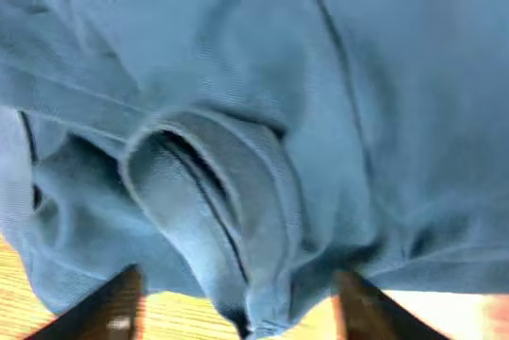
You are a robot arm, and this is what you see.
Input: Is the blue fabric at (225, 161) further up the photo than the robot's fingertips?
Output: Yes.
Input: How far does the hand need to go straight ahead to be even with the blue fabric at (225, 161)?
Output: The forward offset of the blue fabric at (225, 161) from the gripper's fingertips along the tool axis is 59 mm.
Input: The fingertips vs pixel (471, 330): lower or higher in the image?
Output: The fingertips are higher in the image.
